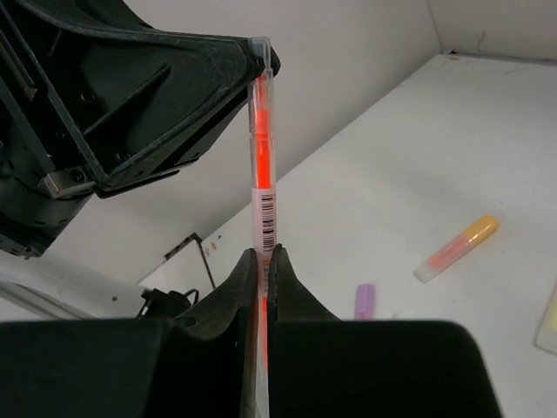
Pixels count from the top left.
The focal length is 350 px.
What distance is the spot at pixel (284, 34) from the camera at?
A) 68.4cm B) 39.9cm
A
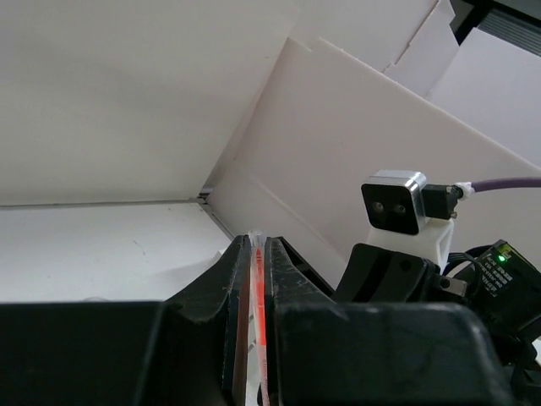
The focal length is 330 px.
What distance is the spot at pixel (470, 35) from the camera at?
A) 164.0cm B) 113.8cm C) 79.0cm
A
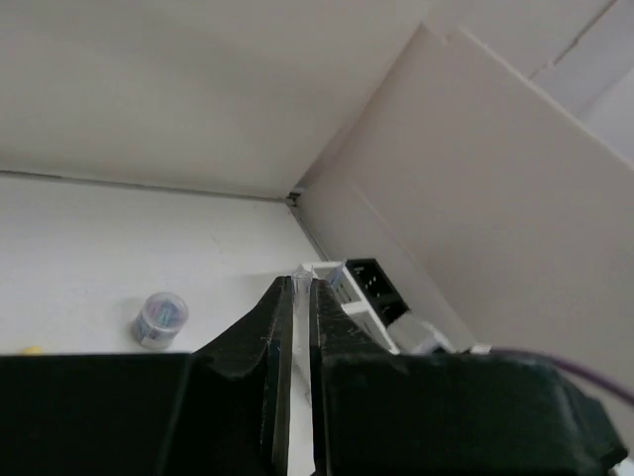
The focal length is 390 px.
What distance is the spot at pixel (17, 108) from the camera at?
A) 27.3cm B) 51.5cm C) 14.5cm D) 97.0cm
B
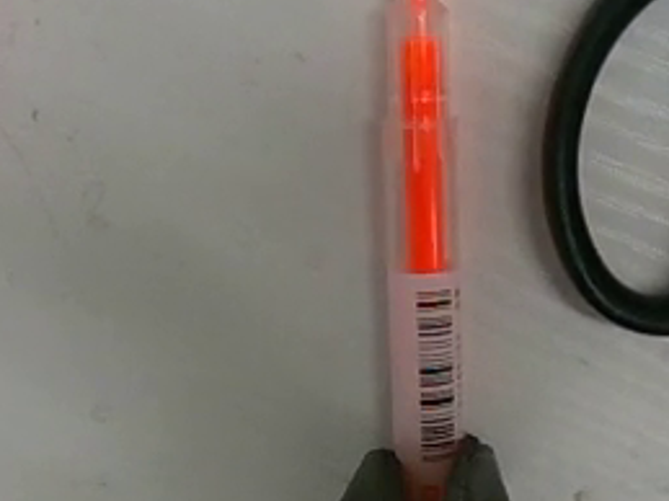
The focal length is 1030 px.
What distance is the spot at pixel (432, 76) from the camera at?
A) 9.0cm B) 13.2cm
B
